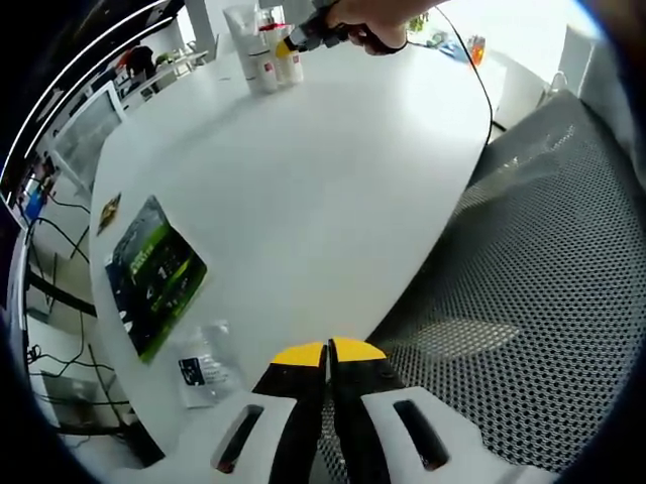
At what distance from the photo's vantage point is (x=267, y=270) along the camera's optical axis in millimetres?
151

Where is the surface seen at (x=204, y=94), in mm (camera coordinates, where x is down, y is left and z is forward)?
(-351, 292, 355)

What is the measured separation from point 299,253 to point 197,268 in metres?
0.085

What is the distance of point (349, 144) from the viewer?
0.208 metres

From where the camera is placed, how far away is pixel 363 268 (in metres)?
0.147

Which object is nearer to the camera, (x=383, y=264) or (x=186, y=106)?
(x=383, y=264)

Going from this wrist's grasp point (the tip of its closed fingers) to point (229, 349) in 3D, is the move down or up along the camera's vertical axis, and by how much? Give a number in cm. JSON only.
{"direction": "down", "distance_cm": 2.5}

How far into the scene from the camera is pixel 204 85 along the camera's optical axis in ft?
1.321

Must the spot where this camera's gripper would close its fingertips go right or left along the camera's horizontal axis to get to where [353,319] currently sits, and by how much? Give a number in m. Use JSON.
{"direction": "right", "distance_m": 0.020}

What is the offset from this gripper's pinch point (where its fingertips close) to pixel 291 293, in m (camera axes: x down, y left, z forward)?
(-0.015, 0.022, 0.018)

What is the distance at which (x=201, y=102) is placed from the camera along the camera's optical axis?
32.7 centimetres

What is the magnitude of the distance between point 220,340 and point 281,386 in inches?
3.48

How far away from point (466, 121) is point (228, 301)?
1.239 ft

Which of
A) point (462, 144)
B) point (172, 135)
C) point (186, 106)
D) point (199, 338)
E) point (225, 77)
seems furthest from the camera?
point (225, 77)

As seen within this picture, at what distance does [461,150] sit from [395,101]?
0.421 feet

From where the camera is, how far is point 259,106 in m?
0.270

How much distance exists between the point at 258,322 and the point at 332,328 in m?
0.050

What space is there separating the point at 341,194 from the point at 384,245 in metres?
0.057

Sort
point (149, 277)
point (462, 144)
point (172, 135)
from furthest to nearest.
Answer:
point (172, 135) → point (462, 144) → point (149, 277)

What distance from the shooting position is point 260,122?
244 mm

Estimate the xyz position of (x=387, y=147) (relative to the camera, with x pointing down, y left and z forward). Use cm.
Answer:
(-9.9, -6.3, 20.4)

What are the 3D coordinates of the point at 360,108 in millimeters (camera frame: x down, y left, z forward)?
(-180, -45, 246)

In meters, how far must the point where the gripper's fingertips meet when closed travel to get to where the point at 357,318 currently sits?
0.024

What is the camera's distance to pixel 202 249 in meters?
0.162

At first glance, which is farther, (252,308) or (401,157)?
(401,157)

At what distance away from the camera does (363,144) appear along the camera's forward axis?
0.208m
